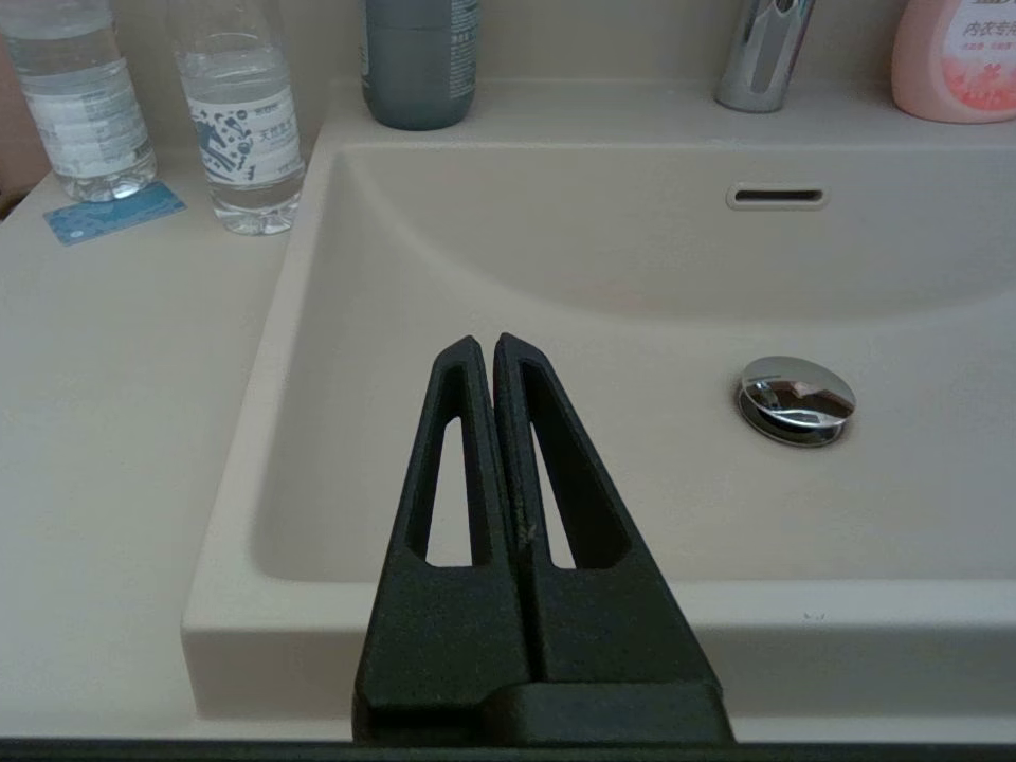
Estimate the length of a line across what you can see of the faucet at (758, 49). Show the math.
Physical size ~ 4.3 cm
Opposite edges: (731, 41), (795, 61)
Apparent size = sqrt((795 - 731)**2 + (61 - 41)**2) = 67 px
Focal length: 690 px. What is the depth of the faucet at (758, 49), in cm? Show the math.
Distance = focal length * physical size / apparent size = 690 * 4.3 / 67 = 44.3 cm
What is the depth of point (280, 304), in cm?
28.5
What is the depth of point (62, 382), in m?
0.342
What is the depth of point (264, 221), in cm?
43.6
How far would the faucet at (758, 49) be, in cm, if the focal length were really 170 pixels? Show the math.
Distance = focal length * physical size / apparent size = 170 * 4.3 / 67 = 10.9 cm
